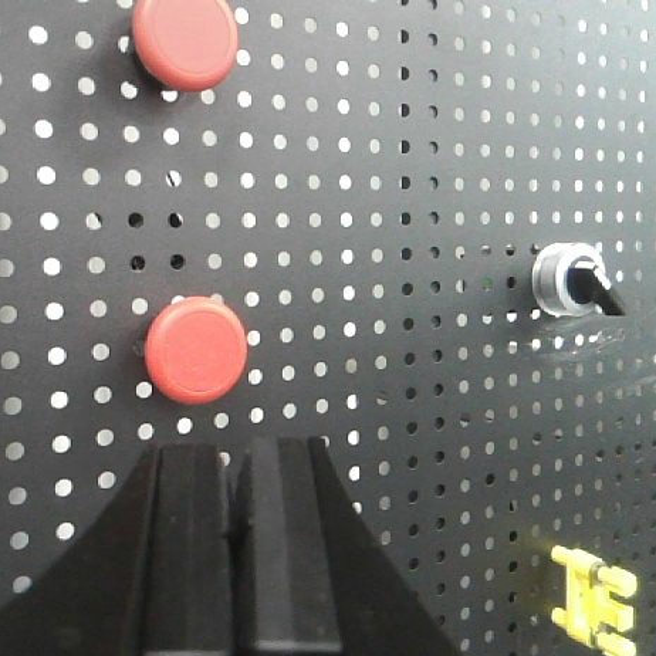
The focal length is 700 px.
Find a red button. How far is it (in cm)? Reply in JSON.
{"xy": [196, 348], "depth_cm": 25.4}
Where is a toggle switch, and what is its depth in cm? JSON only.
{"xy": [571, 283], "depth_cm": 33.8}
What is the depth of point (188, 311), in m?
0.249
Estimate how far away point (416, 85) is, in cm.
31.4
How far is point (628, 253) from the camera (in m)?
0.389
